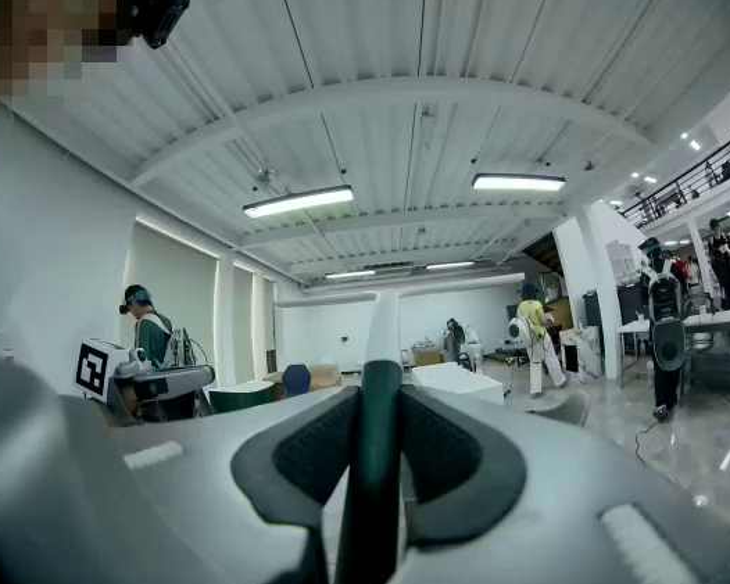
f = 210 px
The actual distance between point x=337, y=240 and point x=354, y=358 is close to 3.22 metres.
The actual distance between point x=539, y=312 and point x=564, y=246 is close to 1.92 metres.
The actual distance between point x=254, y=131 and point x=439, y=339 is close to 5.67 metres.
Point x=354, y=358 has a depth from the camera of 5.50 metres.
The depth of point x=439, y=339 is 5.45 metres.
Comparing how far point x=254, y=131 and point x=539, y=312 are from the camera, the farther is point x=539, y=312.
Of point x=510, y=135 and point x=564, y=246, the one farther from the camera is point x=564, y=246.
